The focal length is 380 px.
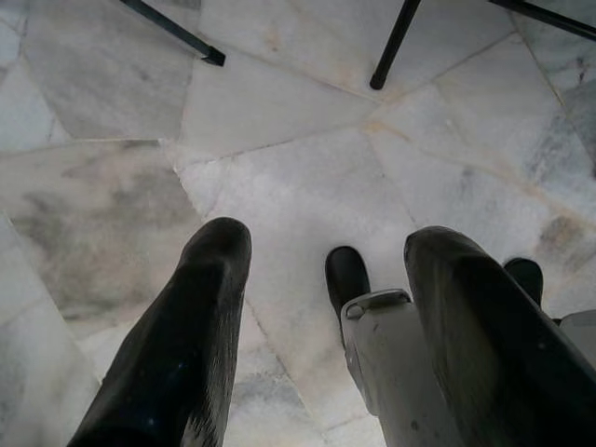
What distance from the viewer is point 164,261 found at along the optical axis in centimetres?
65.9

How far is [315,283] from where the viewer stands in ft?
2.126

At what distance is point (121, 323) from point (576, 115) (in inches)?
33.96

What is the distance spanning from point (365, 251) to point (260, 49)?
393 millimetres

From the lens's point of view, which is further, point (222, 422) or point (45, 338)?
point (45, 338)

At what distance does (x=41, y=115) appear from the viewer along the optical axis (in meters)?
0.668

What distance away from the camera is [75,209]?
0.666m

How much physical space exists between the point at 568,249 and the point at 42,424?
0.968 m

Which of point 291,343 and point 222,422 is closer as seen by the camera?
point 222,422

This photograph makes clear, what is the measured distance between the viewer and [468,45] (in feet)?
2.100

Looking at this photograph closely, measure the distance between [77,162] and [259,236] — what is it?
13.75 inches

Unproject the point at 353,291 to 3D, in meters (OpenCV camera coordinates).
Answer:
(0.081, 0.106, 0.596)

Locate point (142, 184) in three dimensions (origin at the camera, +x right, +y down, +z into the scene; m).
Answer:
(-0.278, -0.068, 0.660)

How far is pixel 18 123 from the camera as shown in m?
0.670

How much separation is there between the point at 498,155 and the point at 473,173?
0.053m

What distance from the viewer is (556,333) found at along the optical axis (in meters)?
0.061

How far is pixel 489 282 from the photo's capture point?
70 millimetres

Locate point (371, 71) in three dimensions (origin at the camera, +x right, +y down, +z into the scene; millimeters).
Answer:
(118, -261, 644)

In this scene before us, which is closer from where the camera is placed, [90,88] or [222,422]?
[222,422]

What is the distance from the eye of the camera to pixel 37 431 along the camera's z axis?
2.211ft

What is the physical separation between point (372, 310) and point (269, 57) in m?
0.497
